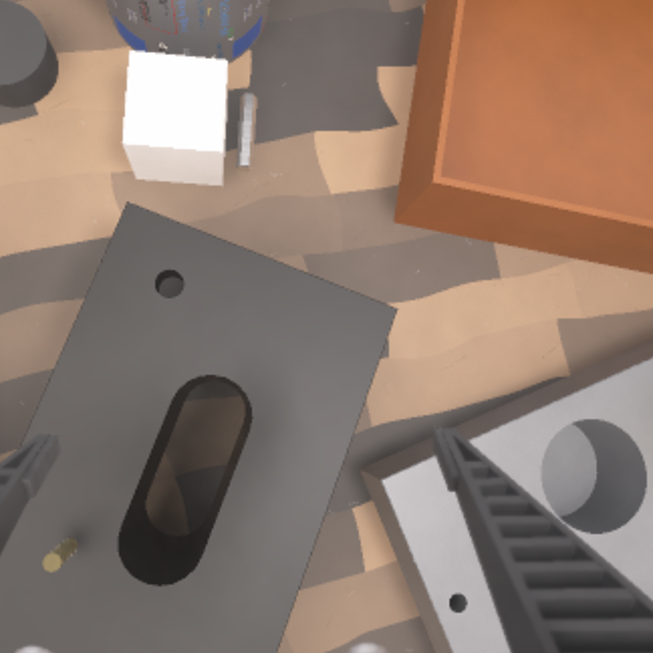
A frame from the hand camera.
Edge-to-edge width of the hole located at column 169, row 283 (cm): 1.1 centimeters
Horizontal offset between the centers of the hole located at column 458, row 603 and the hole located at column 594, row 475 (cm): 8.7 centimeters
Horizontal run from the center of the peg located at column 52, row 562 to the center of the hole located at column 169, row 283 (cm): 10.3 centimeters
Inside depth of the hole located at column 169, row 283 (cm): 1.4 centimeters
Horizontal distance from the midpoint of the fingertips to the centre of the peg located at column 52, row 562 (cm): 7.4 centimeters
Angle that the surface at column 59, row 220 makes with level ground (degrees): 0°
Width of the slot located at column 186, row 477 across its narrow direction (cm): 3.2 centimeters
